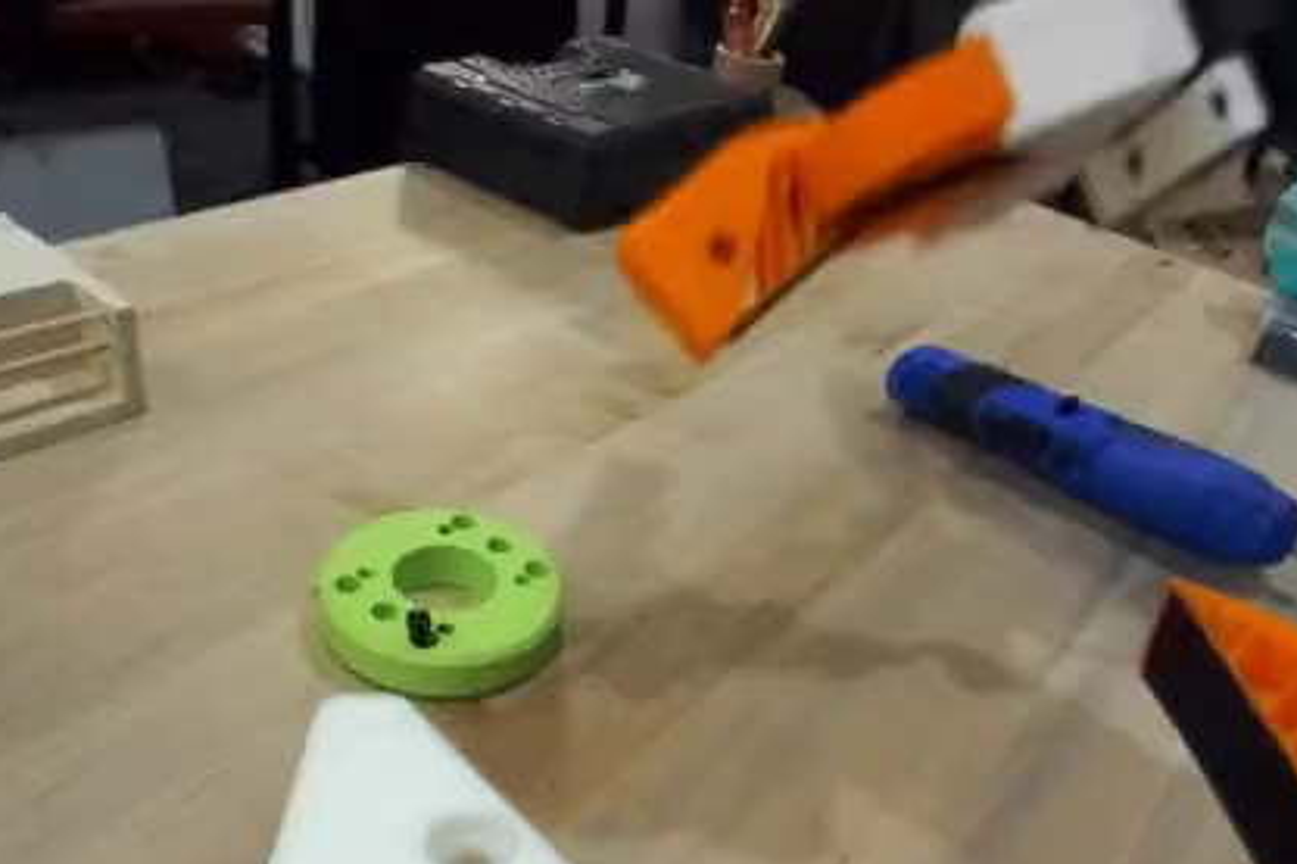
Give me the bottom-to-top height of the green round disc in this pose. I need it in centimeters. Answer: Its top is 2.5 cm up.
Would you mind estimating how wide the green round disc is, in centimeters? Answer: Around 8.4 cm, I'd say.
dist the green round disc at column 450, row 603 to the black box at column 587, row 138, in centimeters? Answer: ~39.5 cm
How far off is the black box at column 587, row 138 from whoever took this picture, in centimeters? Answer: About 70.3 cm.
